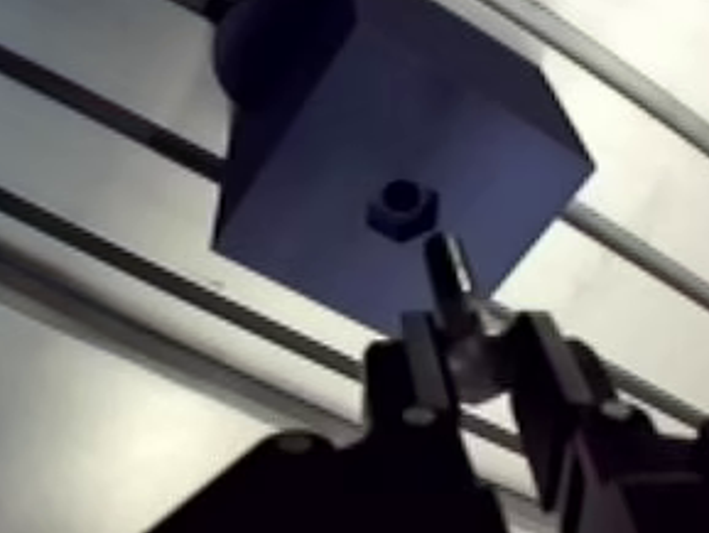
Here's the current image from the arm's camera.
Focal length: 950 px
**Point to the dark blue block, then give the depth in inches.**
[354, 106], 9.0in

